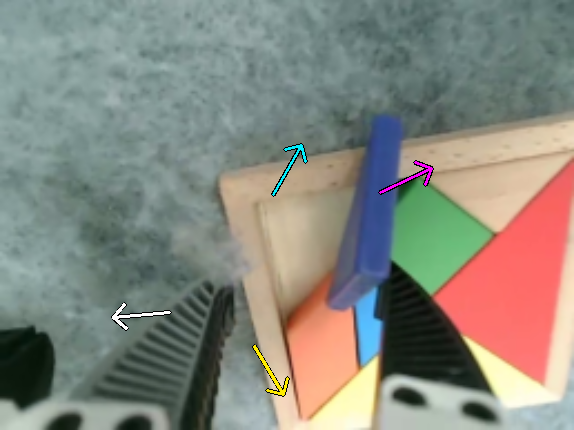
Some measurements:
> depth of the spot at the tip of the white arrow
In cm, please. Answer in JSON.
{"result_cm": 14.5}
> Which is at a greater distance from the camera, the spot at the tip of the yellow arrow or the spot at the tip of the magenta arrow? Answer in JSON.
{"result": "spot at the tip of the yellow arrow"}
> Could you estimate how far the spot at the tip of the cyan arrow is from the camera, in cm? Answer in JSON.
{"result_cm": 12.5}
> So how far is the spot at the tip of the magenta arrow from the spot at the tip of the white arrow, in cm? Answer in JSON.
{"result_cm": 11.8}
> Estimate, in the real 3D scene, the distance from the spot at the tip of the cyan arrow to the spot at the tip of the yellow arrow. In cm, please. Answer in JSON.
{"result_cm": 9.6}
